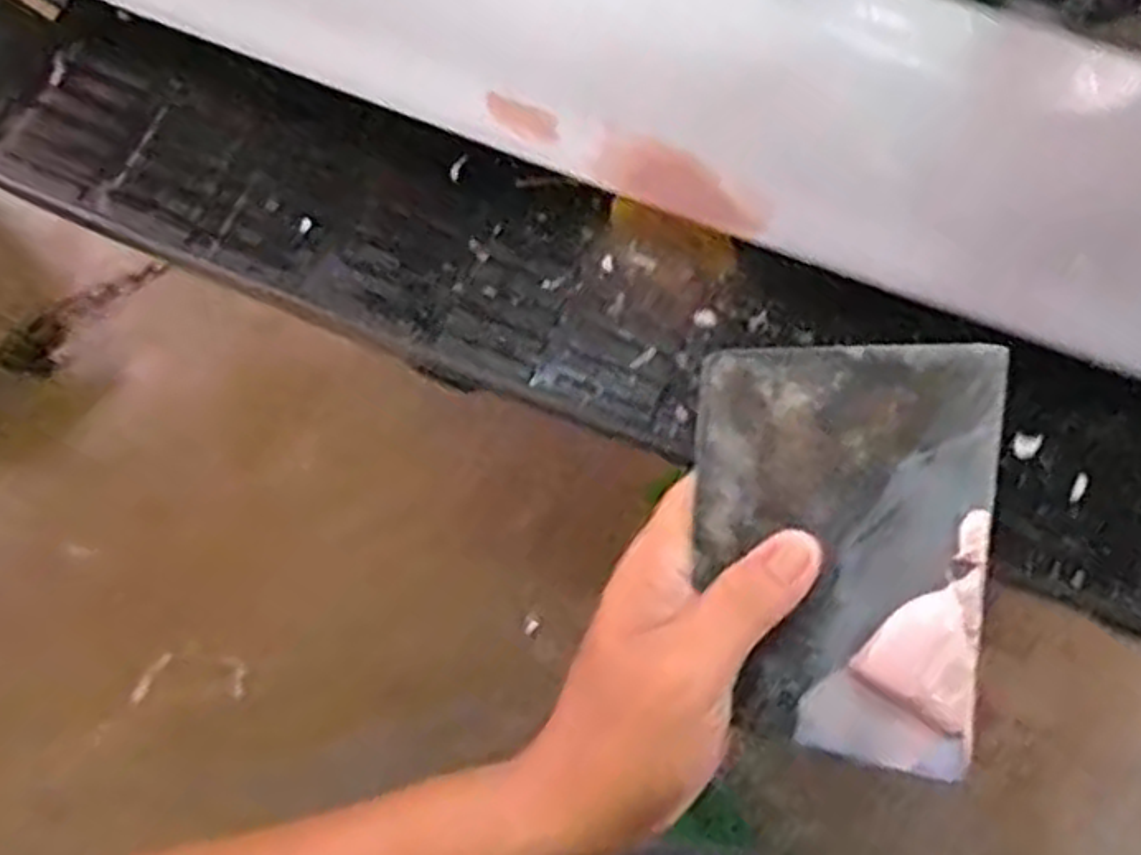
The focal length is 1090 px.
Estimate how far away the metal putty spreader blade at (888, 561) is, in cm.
36.3
